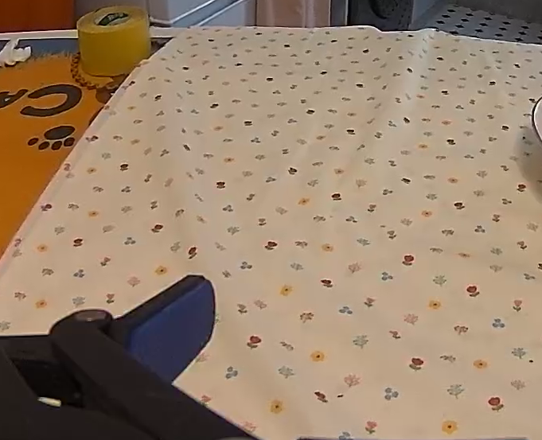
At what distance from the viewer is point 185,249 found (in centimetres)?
38.3

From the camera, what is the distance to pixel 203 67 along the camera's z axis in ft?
1.942

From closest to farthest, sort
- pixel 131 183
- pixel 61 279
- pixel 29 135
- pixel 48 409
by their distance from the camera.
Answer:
1. pixel 48 409
2. pixel 61 279
3. pixel 131 183
4. pixel 29 135

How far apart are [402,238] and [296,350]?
0.115 m

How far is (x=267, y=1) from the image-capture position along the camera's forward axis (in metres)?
1.353

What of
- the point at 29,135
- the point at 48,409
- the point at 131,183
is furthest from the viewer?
the point at 29,135

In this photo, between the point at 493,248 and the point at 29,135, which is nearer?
the point at 493,248

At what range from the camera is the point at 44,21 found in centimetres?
103.7

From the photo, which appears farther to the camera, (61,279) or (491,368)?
(61,279)

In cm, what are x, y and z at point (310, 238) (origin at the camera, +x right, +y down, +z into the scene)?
(2.6, 1.2, 39.1)

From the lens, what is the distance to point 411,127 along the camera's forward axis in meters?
0.497

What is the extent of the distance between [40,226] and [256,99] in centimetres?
23.6

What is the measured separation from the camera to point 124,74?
59.5 centimetres

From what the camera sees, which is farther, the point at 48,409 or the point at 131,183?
the point at 131,183

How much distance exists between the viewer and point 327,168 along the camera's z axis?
45.2 cm

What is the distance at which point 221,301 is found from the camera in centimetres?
35.0

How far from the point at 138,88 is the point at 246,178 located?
164 millimetres

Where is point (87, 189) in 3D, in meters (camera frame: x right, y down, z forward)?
(-0.140, -0.019, 0.435)

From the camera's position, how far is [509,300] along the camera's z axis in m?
0.335

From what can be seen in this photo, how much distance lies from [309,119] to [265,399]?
280 millimetres

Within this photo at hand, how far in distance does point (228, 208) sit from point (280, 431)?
0.600 feet

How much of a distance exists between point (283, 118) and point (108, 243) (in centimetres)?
20.2

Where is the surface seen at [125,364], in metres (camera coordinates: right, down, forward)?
(-0.023, 0.022, 0.086)
